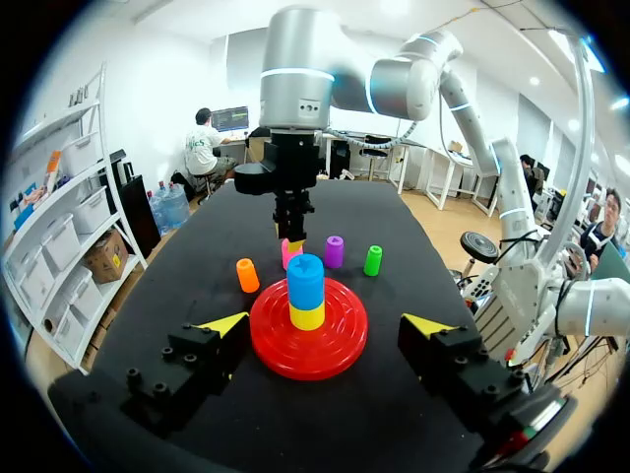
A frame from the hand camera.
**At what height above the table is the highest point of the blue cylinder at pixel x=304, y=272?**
around 0.120 m

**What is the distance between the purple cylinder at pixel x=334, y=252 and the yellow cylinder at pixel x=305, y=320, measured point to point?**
around 0.160 m

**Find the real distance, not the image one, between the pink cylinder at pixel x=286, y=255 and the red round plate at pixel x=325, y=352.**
around 0.184 m

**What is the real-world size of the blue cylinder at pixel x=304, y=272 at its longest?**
around 0.064 m

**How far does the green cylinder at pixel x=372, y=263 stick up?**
around 0.053 m

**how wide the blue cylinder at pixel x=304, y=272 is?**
around 0.038 m

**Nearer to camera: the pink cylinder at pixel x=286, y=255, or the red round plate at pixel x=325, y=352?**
the red round plate

